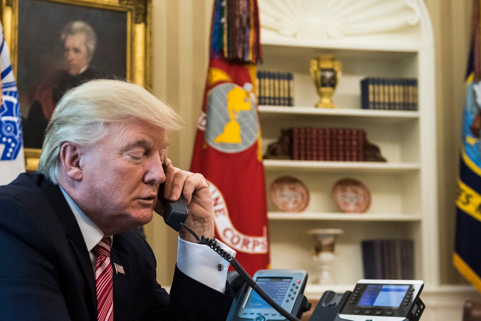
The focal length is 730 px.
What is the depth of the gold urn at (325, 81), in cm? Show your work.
Opposite edges: (325, 55), (325, 108)
True size ≈ 28.6 cm
Apparent size = 108 − 55 = 53 px
Distance = focal length × true size ÷ apparent size = 730 × 28.6 ÷ 53 = 393.9 cm
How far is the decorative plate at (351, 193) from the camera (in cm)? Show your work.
Opposite edges: (331, 195), (370, 195)
True size ≈ 22.0 cm
Apparent size = 370 − 331 = 39 px
Distance = focal length × true size ÷ apparent size = 730 × 22.0 ÷ 39 = 411.8 cm
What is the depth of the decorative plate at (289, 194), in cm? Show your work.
Opposite edges: (269, 194), (309, 194)
True size ≈ 21.9 cm
Apparent size = 309 − 269 = 40 px
Distance = focal length × true size ÷ apparent size = 730 × 21.9 ÷ 40 = 399.7 cm
